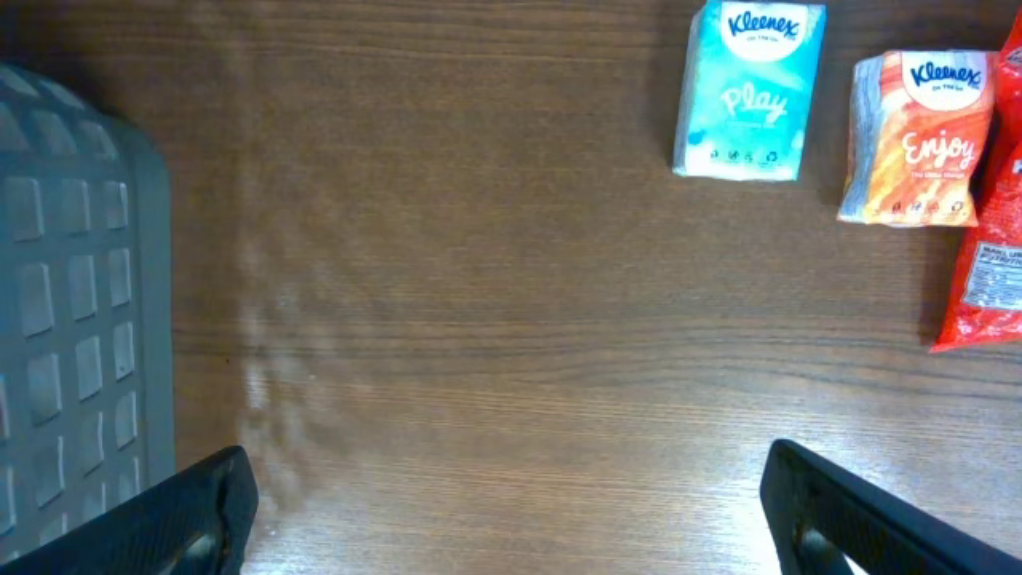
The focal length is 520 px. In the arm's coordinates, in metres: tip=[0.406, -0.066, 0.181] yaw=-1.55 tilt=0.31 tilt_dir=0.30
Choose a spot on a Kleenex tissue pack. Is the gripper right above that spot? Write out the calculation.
Kleenex tissue pack: at (754, 40)
Going straight down, the gripper lands at: (541, 295)
Gap right in the picture ≈ 0.092 m
Gap up in the picture ≈ 0.121 m
Picture right, in the arm's axes = (cos(yaw), sin(yaw)) = (cos(-1.55), sin(-1.55)) = (0.021, -1.000)
Picture up, in the arm's axes = (-sin(yaw), cos(yaw)) = (1.000, 0.021)
Move = gap right · picture right + gap up · picture up = 0.092 · (0.021, -1.000) + 0.121 · (1.000, 0.021) = (0.123, -0.089) m
Goal = tip + move = (0.406, -0.066) + (0.123, -0.089) = (0.529, -0.155) m
Distance to move = √(0.123² + (-0.089)²) = 0.152 m
Lined up (within 0.02 m)? 0.152 ≥ 0.02, so no
